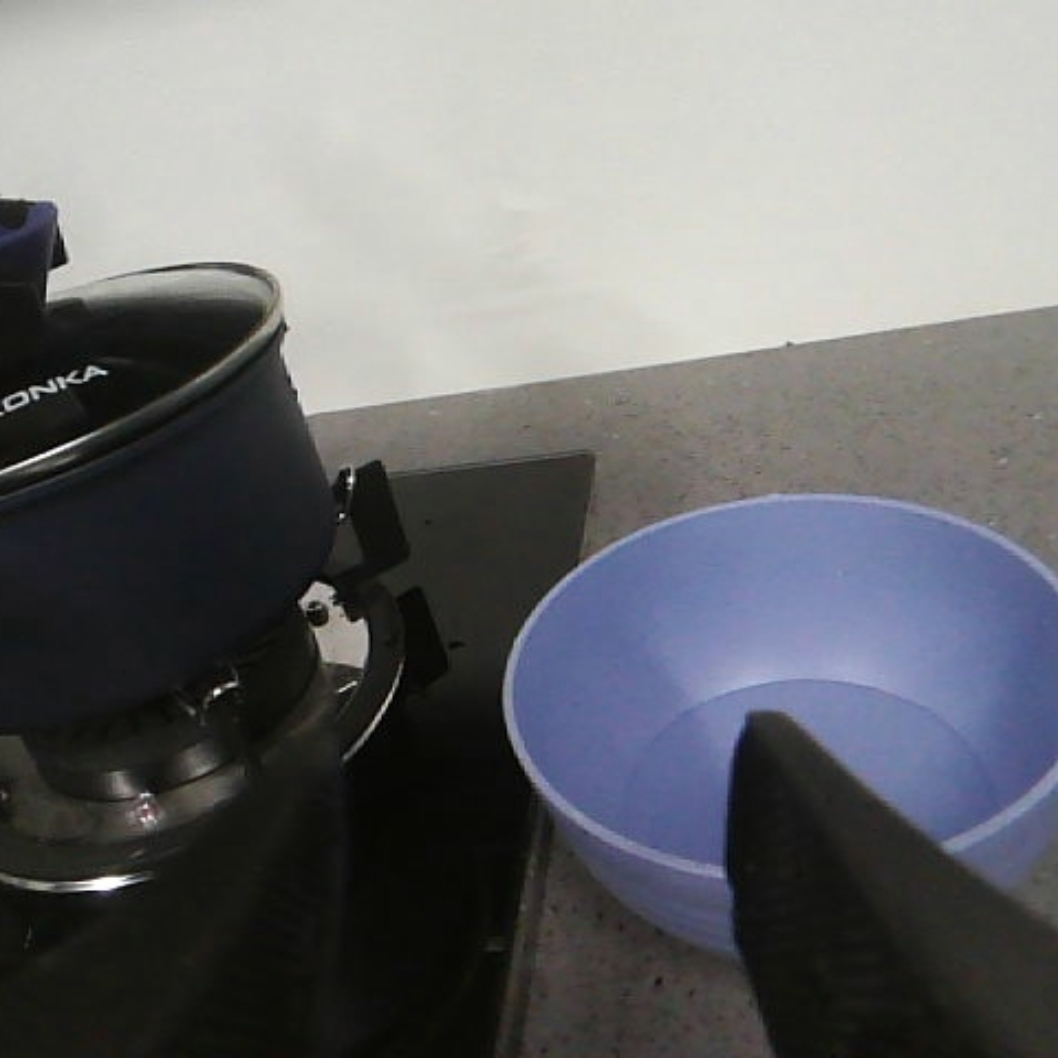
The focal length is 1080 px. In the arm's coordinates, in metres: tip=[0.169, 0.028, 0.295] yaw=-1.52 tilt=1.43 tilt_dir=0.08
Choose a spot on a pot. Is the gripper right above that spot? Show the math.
Pot: at (73, 523)
Where the gripper would land: below the picture
Offset right in the picture ~ -0.138 m
Offset up in the picture ~ 0.177 m
Picture right, in the arm's axes = (cos(yaw), sin(yaw)) = (cos(-1.52), sin(-1.52)) = (0.051, -0.999)
Picture up, in the arm's axes = (-sin(yaw), cos(yaw)) = (0.999, 0.051)
Move = offset right * picture right + offset up * picture up = -0.138 * (0.051, -0.999) + 0.177 * (0.999, 0.051) = (0.170, 0.147) m
Goal = tip + move = (0.169, 0.028) + (0.170, 0.147) = (0.339, 0.175) m
Distance to move = sqrt(0.170**2 + 0.147**2) = 0.225 m
Lined up (within 0.02 m)? 0.225 >= 0.02, so no
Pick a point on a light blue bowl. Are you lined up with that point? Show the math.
Light blue bowl: at (924, 649)
Where the gripper would land: below the picture
Offset right in the picture ~ 0.093 m
Offset up in the picture ~ 0.186 m
Picture right, in the arm's axes = (cos(yaw), sin(yaw)) = (cos(-1.52), sin(-1.52)) = (0.051, -0.999)
Picture up, in the arm's axes = (-sin(yaw), cos(yaw)) = (0.999, 0.051)
Move = offset right * picture right + offset up * picture up = 0.093 * (0.051, -0.999) + 0.186 * (0.999, 0.051) = (0.191, -0.083) m
Goal = tip + move = (0.169, 0.028) + (0.191, -0.083) = (0.360, -0.055) m
Distance to move = sqrt(0.191**2 + (-0.083)**2) = 0.208 m
Lined up (within 0.02 m)? 0.208 >= 0.02, so no
